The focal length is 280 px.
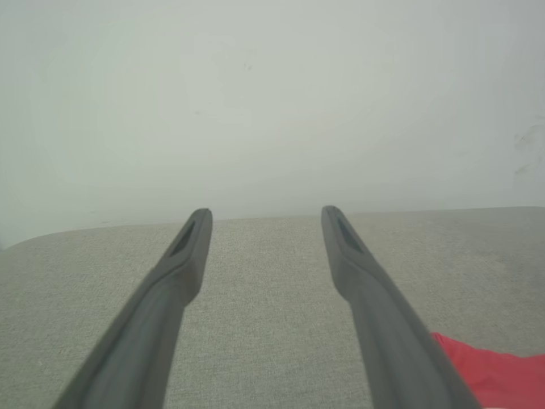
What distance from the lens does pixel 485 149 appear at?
694mm

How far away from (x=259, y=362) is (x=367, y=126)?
0.56 meters

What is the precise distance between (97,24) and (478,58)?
2.635 ft

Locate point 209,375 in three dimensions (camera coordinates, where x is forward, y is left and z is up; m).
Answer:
(0.233, 0.052, -0.142)

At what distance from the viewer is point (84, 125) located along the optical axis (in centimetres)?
58.7

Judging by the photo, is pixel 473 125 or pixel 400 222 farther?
pixel 473 125

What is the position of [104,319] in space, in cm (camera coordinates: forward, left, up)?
(28.5, 17.0, -11.7)

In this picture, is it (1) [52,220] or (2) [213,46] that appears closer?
(2) [213,46]

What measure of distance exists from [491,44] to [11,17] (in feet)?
3.23

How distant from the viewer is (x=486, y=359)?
0.765ft

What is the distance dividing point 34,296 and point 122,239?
0.446 ft

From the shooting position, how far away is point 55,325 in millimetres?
280

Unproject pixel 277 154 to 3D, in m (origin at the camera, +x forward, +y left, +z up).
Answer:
(0.650, -0.013, 0.120)

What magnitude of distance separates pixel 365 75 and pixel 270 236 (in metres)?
0.42

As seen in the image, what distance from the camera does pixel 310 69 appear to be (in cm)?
57.2

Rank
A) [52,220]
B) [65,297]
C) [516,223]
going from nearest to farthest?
[65,297]
[516,223]
[52,220]

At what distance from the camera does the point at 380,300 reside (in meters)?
0.07

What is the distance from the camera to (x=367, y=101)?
0.61 meters

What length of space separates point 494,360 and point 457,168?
610mm

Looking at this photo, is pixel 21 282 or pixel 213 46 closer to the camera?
pixel 21 282

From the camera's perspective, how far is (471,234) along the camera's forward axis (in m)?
0.43

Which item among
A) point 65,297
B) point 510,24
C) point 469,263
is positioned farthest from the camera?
point 510,24

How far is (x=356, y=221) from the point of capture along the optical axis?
0.48 meters
